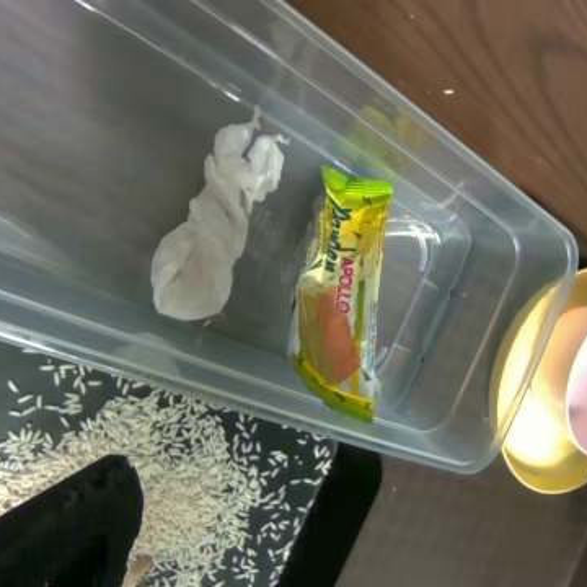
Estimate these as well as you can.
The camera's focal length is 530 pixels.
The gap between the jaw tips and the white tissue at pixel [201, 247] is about 17.9 cm.
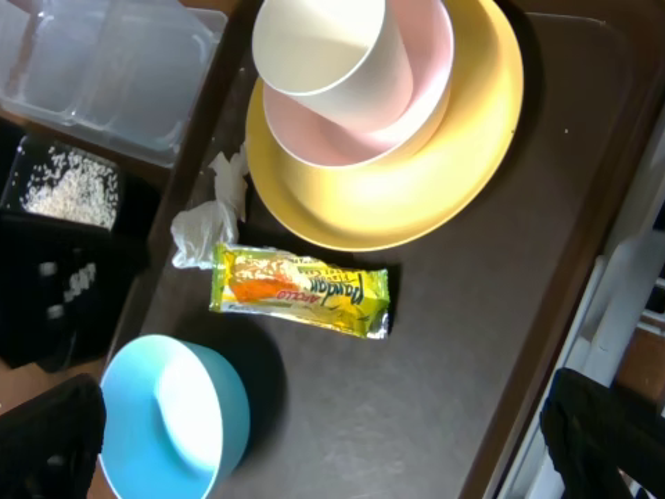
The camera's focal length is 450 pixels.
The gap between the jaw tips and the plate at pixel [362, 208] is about 21.1 cm.
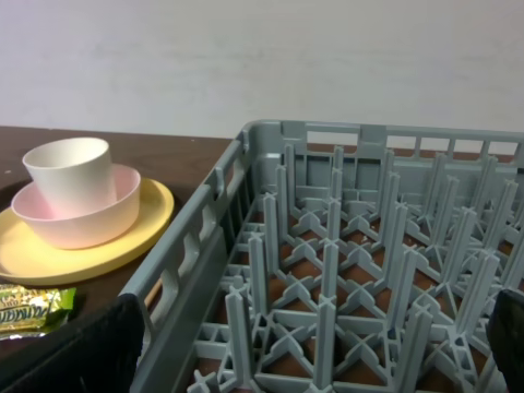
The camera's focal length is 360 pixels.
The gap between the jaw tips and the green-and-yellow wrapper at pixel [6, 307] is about 31.7 cm.
